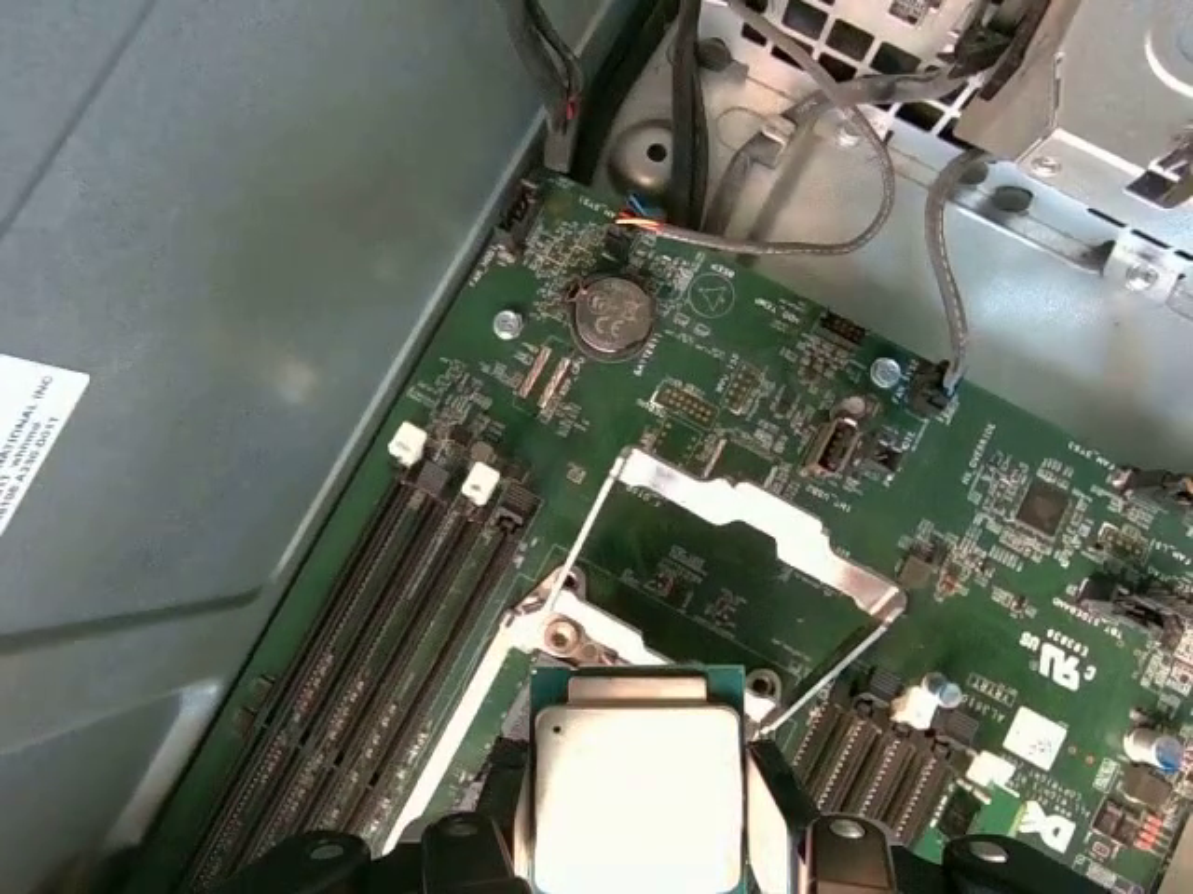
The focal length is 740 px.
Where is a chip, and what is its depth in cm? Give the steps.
Pixel: (1041, 511)
Edge pixels: (1032, 529), (1054, 486)
Size in pixels = sqrt((1054 - 1032)**2 + (529 - 486)**2) = 48 px
Actual size ~ 1.3 cm
Distance from the camera = focal length * actual size / size in pixels = 740 * 1.3 / 48 = 20.0 cm
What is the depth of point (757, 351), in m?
0.195
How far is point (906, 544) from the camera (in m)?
0.189
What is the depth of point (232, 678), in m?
0.188
